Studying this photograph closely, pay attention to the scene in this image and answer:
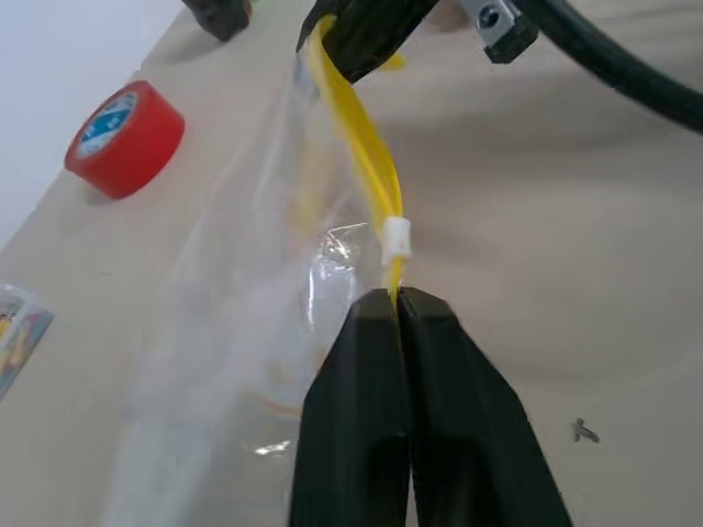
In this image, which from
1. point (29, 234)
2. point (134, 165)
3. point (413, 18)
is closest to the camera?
point (413, 18)

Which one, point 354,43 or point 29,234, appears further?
point 29,234

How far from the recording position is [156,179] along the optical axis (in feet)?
1.28

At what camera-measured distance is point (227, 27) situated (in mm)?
460

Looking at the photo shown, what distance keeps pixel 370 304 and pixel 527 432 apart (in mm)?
35

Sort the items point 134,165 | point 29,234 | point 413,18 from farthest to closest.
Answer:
1. point 29,234
2. point 134,165
3. point 413,18

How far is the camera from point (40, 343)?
0.35 metres

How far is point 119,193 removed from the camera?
0.40 m

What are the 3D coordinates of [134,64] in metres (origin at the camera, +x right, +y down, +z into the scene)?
(-0.305, -0.285, 0.605)

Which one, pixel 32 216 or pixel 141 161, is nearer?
pixel 141 161

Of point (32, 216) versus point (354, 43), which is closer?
point (354, 43)

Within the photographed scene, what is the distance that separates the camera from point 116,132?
376mm

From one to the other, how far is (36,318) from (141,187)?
141mm

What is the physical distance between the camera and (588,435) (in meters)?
0.13

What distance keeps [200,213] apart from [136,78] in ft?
1.22

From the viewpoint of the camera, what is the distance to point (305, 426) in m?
0.06

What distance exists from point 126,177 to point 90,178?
1.34 inches

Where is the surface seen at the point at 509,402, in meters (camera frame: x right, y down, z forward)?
(0.024, 0.021, 0.065)

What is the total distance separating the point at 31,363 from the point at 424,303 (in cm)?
37.6

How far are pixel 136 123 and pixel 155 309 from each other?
0.612 ft

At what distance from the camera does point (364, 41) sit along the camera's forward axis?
14.8 centimetres

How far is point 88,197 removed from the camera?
45.3 cm

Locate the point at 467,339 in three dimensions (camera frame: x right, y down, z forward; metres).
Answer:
(0.020, 0.013, 0.073)
